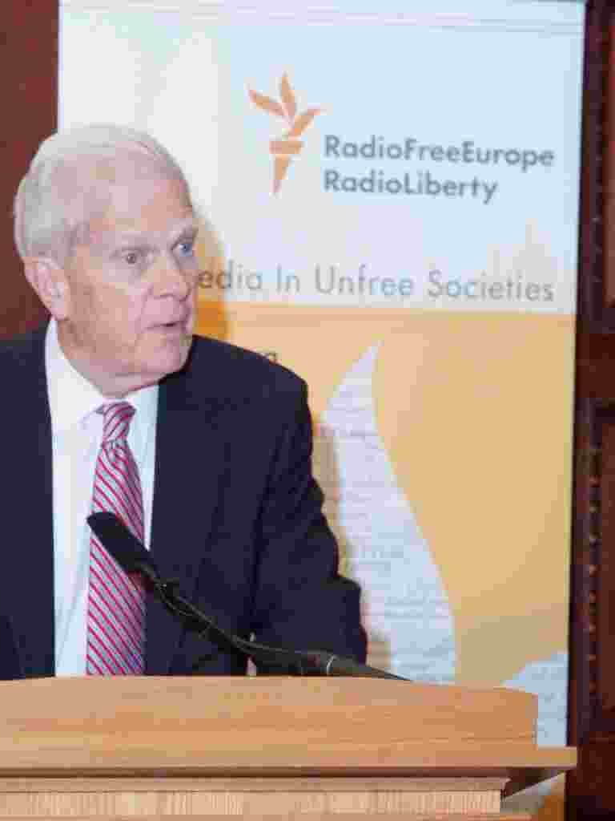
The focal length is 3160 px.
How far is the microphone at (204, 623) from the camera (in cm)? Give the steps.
Edges: (94, 512), (387, 680)
Real size across the line of sight ≈ 35.9 cm
Size in pixels = √((387 − 94)² + (680 − 512)²) = 338 px
Depth = focal length × real size ÷ size in pixels = 3160 × 35.9 ÷ 338 = 335.6 cm
